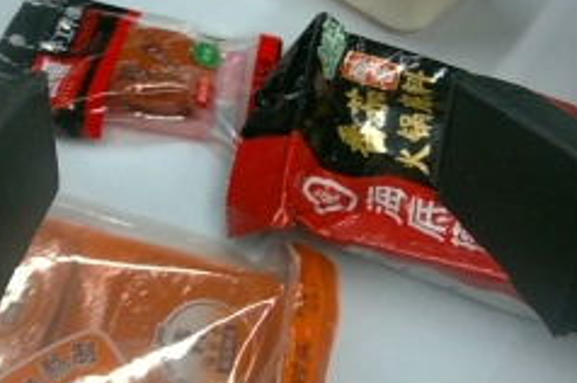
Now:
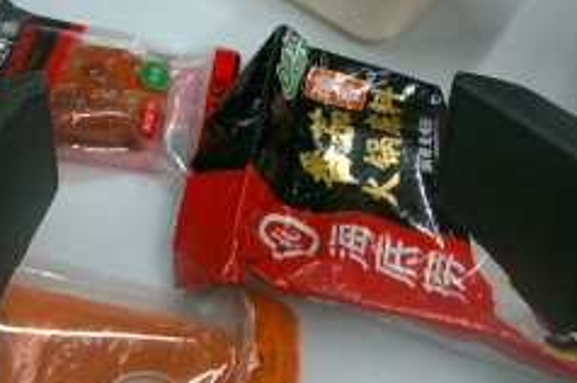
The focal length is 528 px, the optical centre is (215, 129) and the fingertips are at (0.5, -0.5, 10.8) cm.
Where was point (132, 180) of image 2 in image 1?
[186, 146]
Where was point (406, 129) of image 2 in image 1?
[436, 107]
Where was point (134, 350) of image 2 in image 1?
[196, 282]
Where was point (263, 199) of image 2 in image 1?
[306, 163]
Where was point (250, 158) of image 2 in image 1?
[296, 126]
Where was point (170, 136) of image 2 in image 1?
[221, 109]
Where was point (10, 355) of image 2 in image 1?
[90, 281]
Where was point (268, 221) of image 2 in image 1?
[310, 182]
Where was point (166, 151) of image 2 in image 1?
[218, 120]
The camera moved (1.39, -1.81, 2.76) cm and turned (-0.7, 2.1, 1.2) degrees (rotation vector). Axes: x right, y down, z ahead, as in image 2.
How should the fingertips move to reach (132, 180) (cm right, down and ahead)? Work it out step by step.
Match in image 1: (186, 146)
Lens distortion: small
Without the rotation = (186, 146) rotated by (0.7, -2.1, -1.2) degrees = (167, 140)
Disparity in y = 140 - 180 = -40 px
Pixels from centre = 140 - 129 = 11 px
Depth = (focal length * move down - pixels from centre * move ahead) / disparity = (528 * (-1.81) - 11 * 2.76) / (-40) = (-955.68 - 30.36) / (-40) = -986.04 / (-40) = 24.7 cm
Right of the camera = (x - centre x) * depth / focal length = (132 - 215) * 24.7 / 528 = -3.9 cm
Down from the camera = (y - centre y) * depth / focal length = (180 - 129) * 24.7 / 528 = 2.4 cm
From the fingertips = (right, down, depth) - fingertips = (-3.9, 2.4, 24.7) - (0.5, -0.5, 10.8) = (-4.4, 2.9, 13.9) cm
Would the fingertips close on that exact spot? no
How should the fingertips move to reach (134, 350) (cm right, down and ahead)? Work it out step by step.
Match in image 1: (196, 282)
Lens distortion: small
Without the rotation = (196, 282) rotated by (0.7, -2.1, -1.2) degrees = (180, 276)
Disparity in y = 276 - 350 = -74 px
Pixels from centre = 276 - 129 = 147 px
Depth = (focal length * move down - pixels from centre * move ahead) / disparity = (528 * (-1.81) - 147 * 2.76) / (-74) = (-955.68 - 405.72) / (-74) = -1361.4 / (-74) = 18.4 cm
Right of the camera = (x - centre x) * depth / focal length = (134 - 215) * 18.4 / 528 = -2.8 cm
Down from the camera = (y - centre y) * depth / focal length = (350 - 129) * 18.4 / 528 = 7.7 cm
From the fingertips = (right, down, depth) - fingertips = (-2.8, 7.7, 18.4) - (0.5, -0.5, 10.8) = (-3.3, 8.2, 7.6) cm
Would the fingertips close on that exact spot? no
